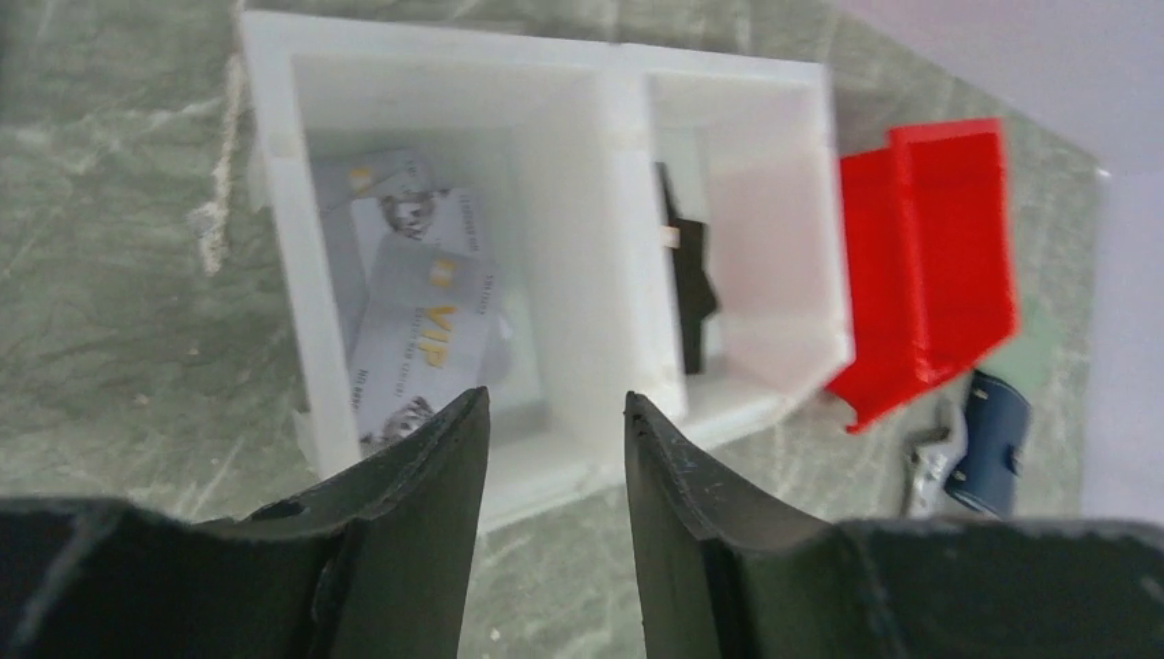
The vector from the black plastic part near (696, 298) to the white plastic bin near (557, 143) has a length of 13.4cm.
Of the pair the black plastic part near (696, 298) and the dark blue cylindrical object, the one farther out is the dark blue cylindrical object.
